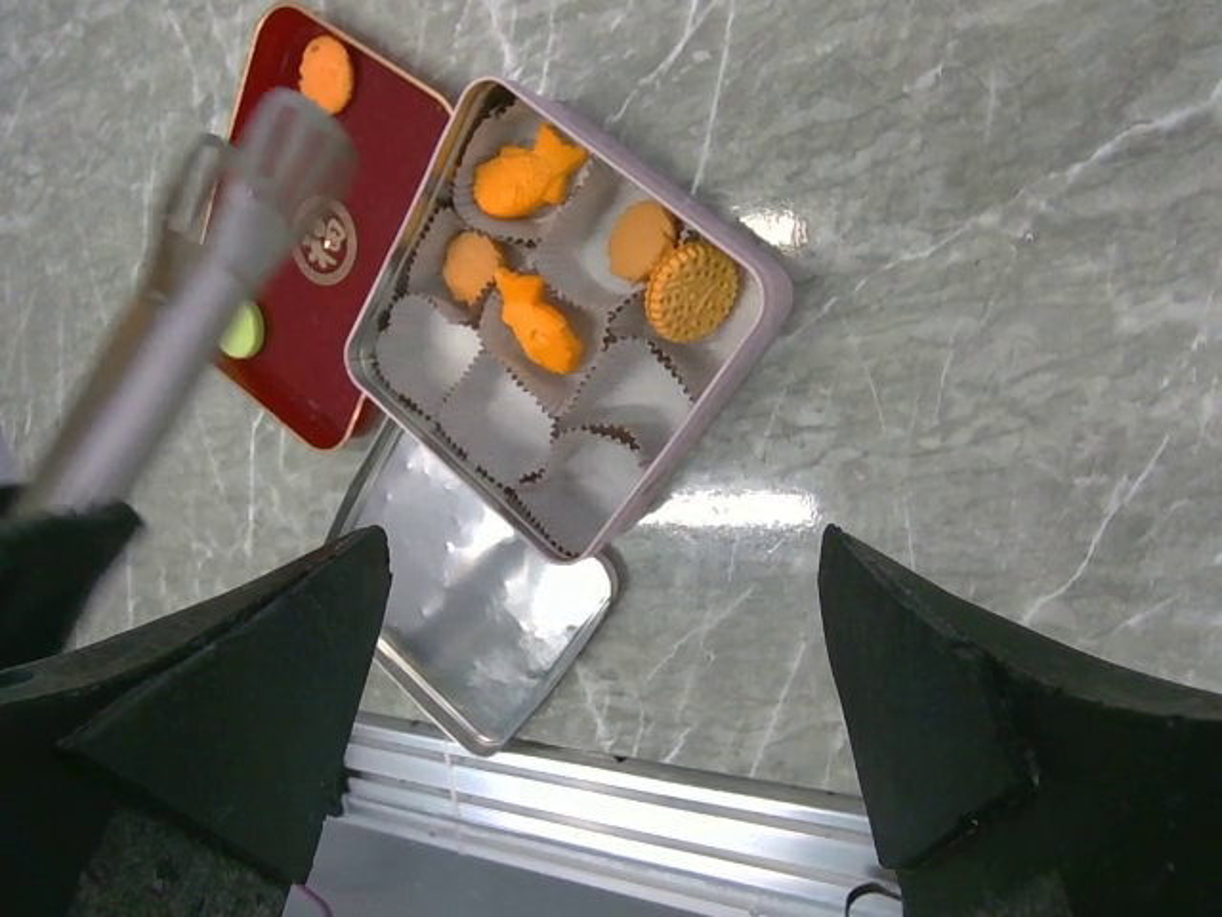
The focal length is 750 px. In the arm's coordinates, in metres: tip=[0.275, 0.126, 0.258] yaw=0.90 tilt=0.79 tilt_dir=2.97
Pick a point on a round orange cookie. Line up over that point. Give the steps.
Round orange cookie: at (694, 285)
Spot straight below the gripper: (838, 399)
Offset right in the image ~ -0.061 m
Offset up in the image ~ 0.054 m
Image right, in the arm's axes = (cos(yaw), sin(yaw)) = (cos(0.90), sin(0.90)) = (0.622, 0.783)
Image up, in the arm's axes = (-sin(yaw), cos(yaw)) = (-0.783, 0.622)
Move = offset right * image right + offset up * image up = -0.061 * (0.622, 0.783) + 0.054 * (-0.783, 0.622) = (-0.080, -0.014) m
Goal = tip + move = (0.275, 0.126) + (-0.080, -0.014) = (0.195, 0.112) m
Distance to move = sqrt((-0.080)**2 + (-0.014)**2) = 0.081 m
Lined up before moving (within 0.02 m)? 0.081 >= 0.02, so no
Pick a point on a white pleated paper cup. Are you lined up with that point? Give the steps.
White pleated paper cup: at (426, 352)
Spot straight below the gripper: (838, 399)
Offset right in the image ~ -0.229 m
Offset up in the image ~ 0.019 m
Image right, in the arm's axes = (cos(yaw), sin(yaw)) = (cos(0.90), sin(0.90)) = (0.622, 0.783)
Image up, in the arm's axes = (-sin(yaw), cos(yaw)) = (-0.783, 0.622)
Move = offset right * image right + offset up * image up = -0.229 * (0.622, 0.783) + 0.019 * (-0.783, 0.622) = (-0.157, -0.167) m
Goal = tip + move = (0.275, 0.126) + (-0.157, -0.167) = (0.118, -0.041) m
Distance to move = sqrt((-0.157)**2 + (-0.167)**2) = 0.229 m
Lined up (within 0.02 m)? 0.229 >= 0.02, so no
